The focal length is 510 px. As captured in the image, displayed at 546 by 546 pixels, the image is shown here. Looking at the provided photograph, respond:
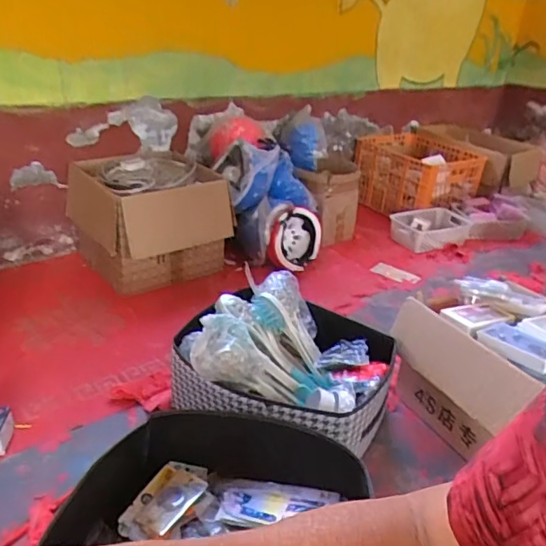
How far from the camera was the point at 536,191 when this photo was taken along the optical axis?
244.6 centimetres

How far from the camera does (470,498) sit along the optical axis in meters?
0.278

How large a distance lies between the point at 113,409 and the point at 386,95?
6.553ft

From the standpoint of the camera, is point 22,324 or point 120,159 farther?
point 120,159

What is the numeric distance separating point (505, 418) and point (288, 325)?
0.437 meters

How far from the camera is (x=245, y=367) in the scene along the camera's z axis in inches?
36.04

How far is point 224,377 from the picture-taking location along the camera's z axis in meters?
0.923

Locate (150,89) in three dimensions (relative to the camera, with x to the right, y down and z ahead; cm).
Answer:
(-36.4, -54.6, 151.3)

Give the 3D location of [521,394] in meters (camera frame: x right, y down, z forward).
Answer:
(0.439, 0.214, 0.896)

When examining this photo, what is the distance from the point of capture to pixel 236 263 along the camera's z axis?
5.594ft

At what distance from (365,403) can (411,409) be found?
32.4 cm

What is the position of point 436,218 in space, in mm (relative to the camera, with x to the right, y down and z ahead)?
(663, -223, 2058)

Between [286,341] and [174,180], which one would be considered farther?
[174,180]

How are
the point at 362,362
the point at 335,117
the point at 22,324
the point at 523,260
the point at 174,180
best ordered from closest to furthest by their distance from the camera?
the point at 362,362, the point at 22,324, the point at 174,180, the point at 523,260, the point at 335,117

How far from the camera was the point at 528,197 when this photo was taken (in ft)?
7.938

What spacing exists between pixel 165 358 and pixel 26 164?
74.5 cm

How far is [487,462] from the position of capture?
27.2 centimetres

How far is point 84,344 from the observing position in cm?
136.1

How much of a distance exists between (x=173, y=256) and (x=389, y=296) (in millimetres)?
673

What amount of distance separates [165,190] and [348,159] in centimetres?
115.4

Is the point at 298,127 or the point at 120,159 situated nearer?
the point at 120,159

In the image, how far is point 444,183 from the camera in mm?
2160

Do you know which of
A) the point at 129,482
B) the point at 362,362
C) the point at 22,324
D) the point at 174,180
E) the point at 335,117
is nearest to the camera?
the point at 129,482
